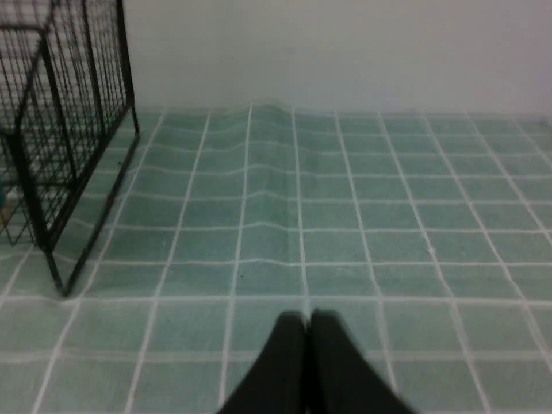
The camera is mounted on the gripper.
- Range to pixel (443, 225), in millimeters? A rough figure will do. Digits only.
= 416
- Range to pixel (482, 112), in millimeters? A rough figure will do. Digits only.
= 574
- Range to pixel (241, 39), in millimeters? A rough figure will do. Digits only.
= 532
